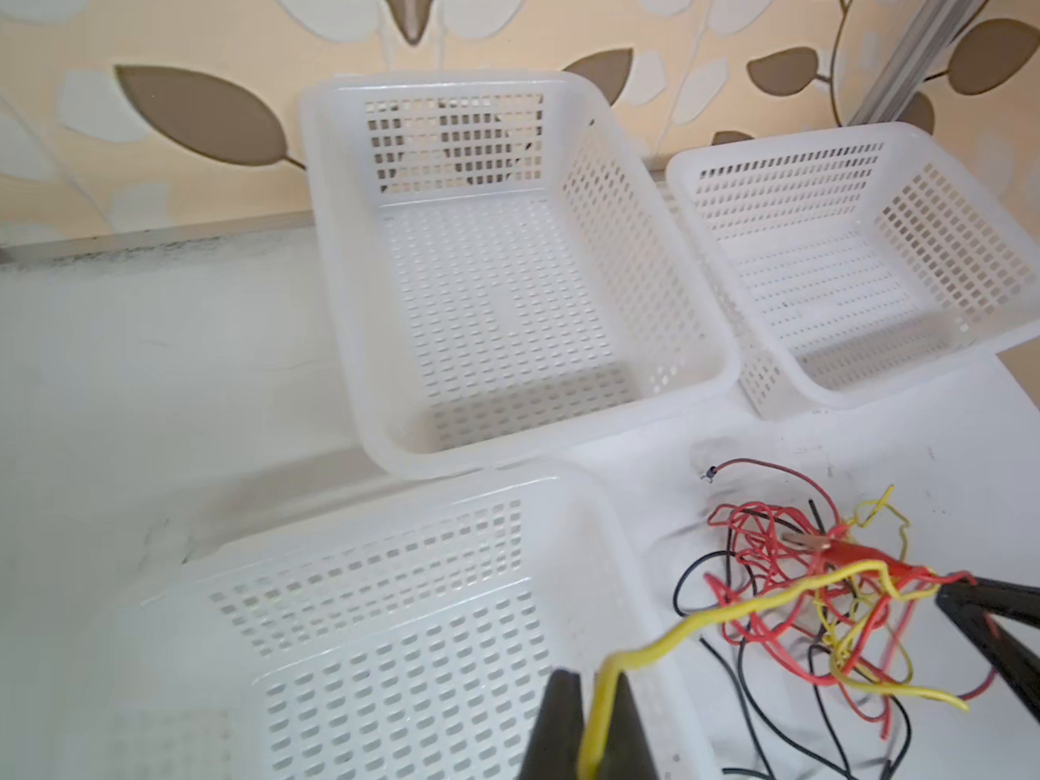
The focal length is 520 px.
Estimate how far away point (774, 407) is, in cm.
45.6
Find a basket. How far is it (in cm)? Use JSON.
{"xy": [530, 324], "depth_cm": 47.7}
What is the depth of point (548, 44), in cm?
48.1
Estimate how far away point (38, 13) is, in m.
0.338
